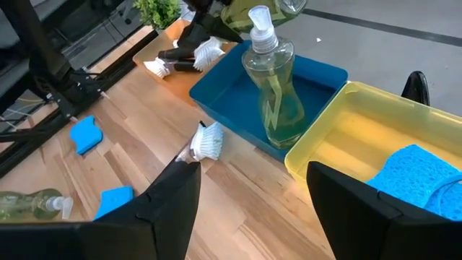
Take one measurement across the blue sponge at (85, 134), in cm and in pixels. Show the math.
Physical size ≈ 7.2 cm
Edges: (74, 141), (98, 128)
Apparent size = √((98 - 74)² + (141 - 128)²) = 27 px
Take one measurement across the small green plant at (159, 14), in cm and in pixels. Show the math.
Physical size ≈ 10.5 cm
Edges: (141, 14), (179, 14)
Apparent size = 179 - 141 = 38 px
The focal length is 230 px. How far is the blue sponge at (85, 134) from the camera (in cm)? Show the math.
Distance = focal length · physical size / apparent size = 230 · 7.2 / 27 = 61.3 cm
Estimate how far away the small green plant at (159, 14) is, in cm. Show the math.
Distance = focal length · physical size / apparent size = 230 · 10.5 / 38 = 63.6 cm
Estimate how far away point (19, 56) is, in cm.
85.3
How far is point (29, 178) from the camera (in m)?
0.585
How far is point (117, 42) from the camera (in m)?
2.859
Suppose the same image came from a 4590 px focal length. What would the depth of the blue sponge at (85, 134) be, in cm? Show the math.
Distance = focal length · physical size / apparent size = 4590 · 7.2 / 27 = 1224.0 cm
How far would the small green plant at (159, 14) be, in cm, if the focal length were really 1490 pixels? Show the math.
Distance = focal length · physical size / apparent size = 1490 · 10.5 / 38 = 411.7 cm
